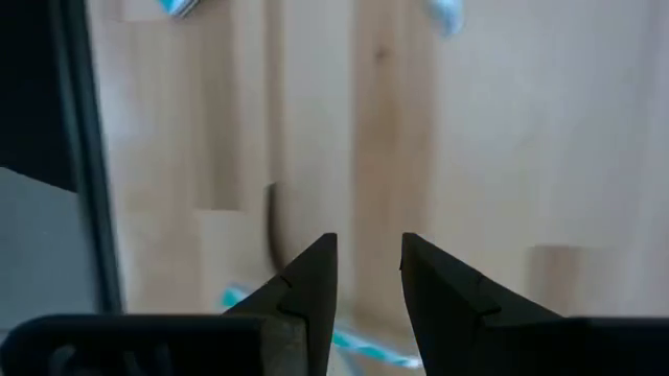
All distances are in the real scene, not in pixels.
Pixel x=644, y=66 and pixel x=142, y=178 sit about 25 cm from each other.
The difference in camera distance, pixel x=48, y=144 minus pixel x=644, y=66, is 5 cm.
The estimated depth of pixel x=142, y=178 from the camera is 19 cm.
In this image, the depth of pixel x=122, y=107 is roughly 18 cm.
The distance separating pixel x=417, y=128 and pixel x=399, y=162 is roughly 2 cm.
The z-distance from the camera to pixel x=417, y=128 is 16 cm.
